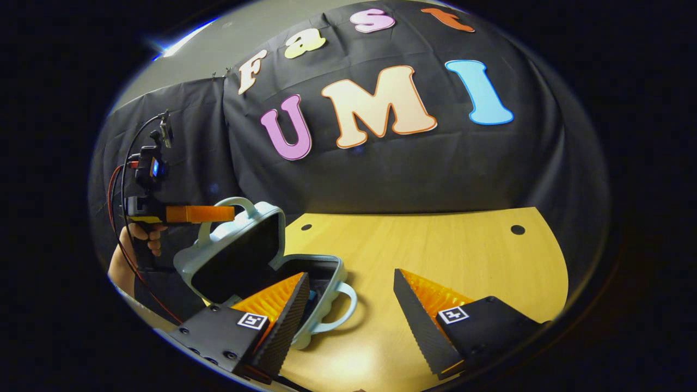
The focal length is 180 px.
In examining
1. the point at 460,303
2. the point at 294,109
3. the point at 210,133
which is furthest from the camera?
the point at 210,133

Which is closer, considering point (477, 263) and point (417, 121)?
point (477, 263)

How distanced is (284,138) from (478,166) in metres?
0.800

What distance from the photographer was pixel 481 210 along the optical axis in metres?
0.549

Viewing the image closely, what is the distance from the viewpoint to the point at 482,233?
443mm

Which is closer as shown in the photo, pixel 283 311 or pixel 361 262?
pixel 283 311

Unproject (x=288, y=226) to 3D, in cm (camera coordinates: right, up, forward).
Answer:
(-31.4, -14.9, 85.7)

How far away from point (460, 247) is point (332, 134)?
63.2 cm

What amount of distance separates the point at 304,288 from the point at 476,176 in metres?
0.639

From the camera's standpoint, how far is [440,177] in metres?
0.554

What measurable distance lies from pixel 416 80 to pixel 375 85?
0.151 meters

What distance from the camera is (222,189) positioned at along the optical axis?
875mm

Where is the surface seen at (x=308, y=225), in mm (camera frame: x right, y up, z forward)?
(-195, -134, 806)

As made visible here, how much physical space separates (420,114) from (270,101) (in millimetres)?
685

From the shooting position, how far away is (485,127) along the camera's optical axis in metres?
0.399

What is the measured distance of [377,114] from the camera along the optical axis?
53.3 centimetres

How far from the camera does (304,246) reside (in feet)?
2.148

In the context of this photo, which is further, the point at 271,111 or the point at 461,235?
the point at 271,111

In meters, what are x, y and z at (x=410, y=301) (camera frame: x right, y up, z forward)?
(0.042, -0.080, 0.098)

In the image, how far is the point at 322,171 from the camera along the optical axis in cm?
72.7

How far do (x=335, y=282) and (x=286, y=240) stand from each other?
43.7cm

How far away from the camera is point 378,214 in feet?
2.469

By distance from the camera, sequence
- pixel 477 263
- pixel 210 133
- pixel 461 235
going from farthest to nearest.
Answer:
pixel 210 133
pixel 461 235
pixel 477 263
